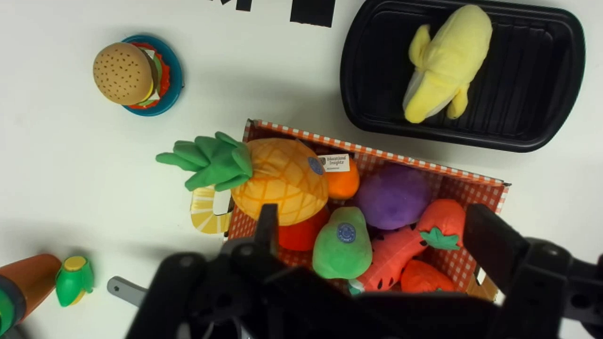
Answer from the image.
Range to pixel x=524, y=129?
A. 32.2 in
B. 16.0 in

B. 16.0 in

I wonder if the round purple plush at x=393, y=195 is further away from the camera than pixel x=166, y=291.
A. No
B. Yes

B. Yes

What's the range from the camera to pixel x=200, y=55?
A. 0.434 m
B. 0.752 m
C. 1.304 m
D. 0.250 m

A. 0.434 m

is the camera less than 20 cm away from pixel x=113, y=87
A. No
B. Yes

A. No

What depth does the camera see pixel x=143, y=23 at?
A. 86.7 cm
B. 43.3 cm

B. 43.3 cm

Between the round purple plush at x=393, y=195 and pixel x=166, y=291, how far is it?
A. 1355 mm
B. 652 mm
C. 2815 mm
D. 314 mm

D. 314 mm

